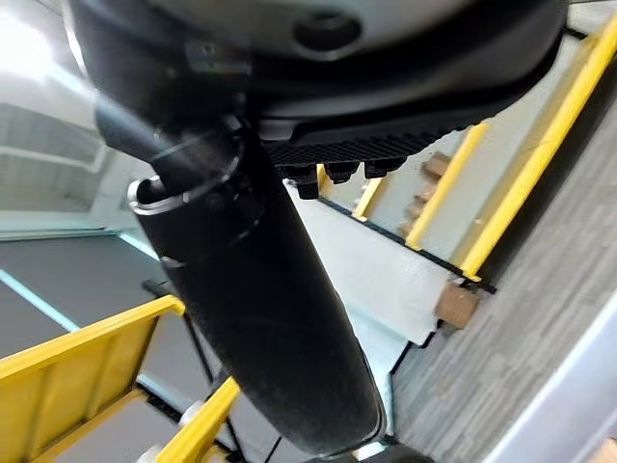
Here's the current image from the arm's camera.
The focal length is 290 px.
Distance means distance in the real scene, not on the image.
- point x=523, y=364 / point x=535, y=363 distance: 62 mm.
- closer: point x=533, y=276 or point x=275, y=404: Point x=275, y=404.
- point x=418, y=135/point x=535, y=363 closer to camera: Point x=418, y=135.
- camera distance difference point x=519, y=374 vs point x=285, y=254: 1001 mm.
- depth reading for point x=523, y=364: 1076 mm.
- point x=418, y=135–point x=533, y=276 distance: 1511 mm.
